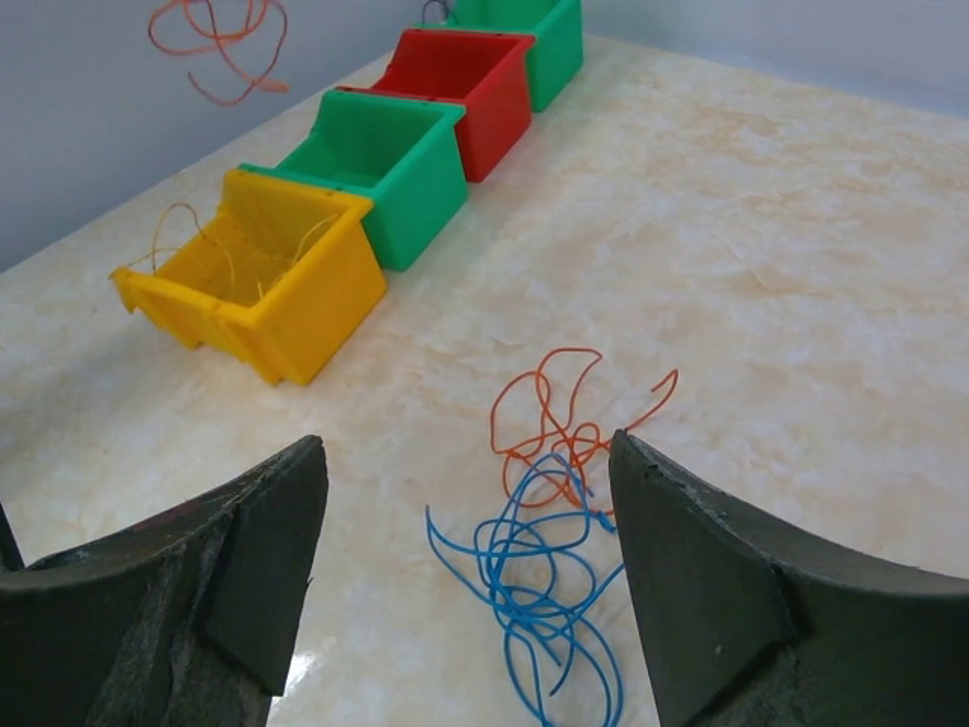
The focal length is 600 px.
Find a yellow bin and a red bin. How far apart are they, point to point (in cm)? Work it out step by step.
Yellow bin: at (308, 296), depth ≈ 37.4 cm
Red bin: at (470, 68), depth ≈ 55.6 cm
Offset in the image plane ≈ 25.6 cm
Depth offset = 55.6 - 37.4 = 18.2 cm
Total distance = √(offset in the image plane² + depth offset²) = √(25.6² + 18.2²) = 31.4 cm
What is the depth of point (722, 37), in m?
0.584
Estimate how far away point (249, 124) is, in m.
0.713
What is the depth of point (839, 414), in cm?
32.6
